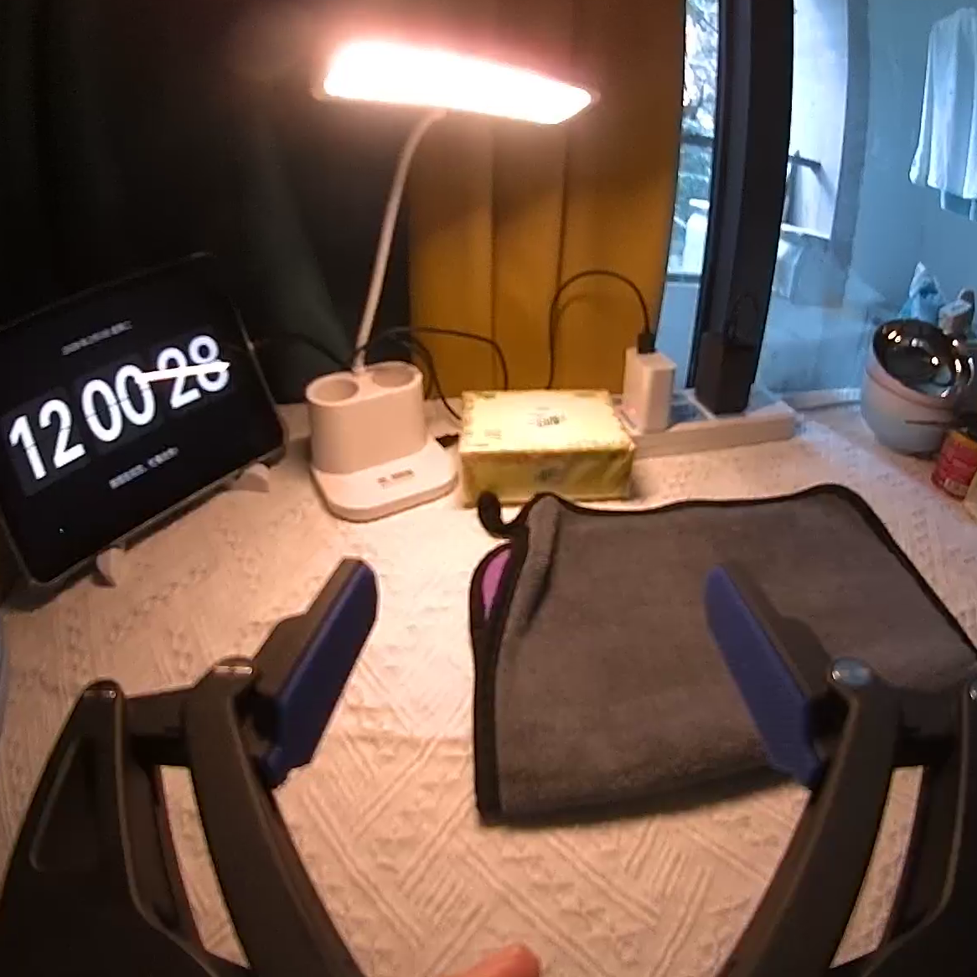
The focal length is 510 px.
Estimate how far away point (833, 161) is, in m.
1.763
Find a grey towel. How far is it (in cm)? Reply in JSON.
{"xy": [607, 697], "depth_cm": 21.9}
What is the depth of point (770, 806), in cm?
17.1
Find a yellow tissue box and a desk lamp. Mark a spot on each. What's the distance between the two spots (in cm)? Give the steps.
Yellow tissue box: at (566, 443), depth ≈ 35.1 cm
Desk lamp: at (379, 462), depth ≈ 37.9 cm
Gap in the image plane ≈ 14.0 cm
Depth gap = 37.9 - 35.1 = 2.8 cm
Total distance = √(gap in the image plane² + depth gap²) = √(14.0² + 2.8²) = 14.3 cm
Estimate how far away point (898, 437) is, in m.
0.417
